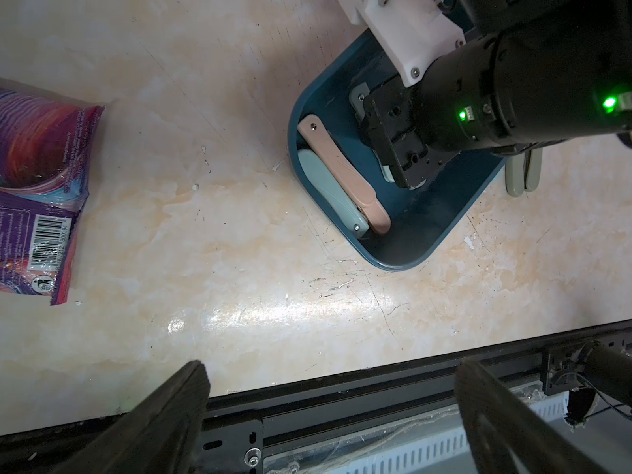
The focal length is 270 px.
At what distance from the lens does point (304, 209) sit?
0.845 feet

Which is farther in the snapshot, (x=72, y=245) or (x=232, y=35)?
(x=232, y=35)

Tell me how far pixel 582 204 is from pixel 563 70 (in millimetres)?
417

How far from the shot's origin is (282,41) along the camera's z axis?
234 millimetres

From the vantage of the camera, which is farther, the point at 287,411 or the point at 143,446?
the point at 287,411

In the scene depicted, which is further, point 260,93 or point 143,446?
point 260,93

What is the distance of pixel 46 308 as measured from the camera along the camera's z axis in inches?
8.29

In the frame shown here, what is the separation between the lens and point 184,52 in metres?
0.215

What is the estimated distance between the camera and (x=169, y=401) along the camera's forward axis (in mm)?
85

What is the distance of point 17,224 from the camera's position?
0.598 ft

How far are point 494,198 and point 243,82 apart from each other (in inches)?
12.47

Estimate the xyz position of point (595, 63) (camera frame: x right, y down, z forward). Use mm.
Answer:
(102, -59, 90)

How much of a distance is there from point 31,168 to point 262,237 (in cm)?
15.9

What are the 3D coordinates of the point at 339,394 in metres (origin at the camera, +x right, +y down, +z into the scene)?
(0.027, 0.161, 0.293)

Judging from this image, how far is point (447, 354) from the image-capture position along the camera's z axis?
0.336m

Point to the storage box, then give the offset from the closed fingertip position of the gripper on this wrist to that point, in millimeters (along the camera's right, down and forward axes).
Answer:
(454, 213), offset (122, -68, 139)

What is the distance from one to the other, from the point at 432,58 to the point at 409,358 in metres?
0.286

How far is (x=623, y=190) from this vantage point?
1.340 ft
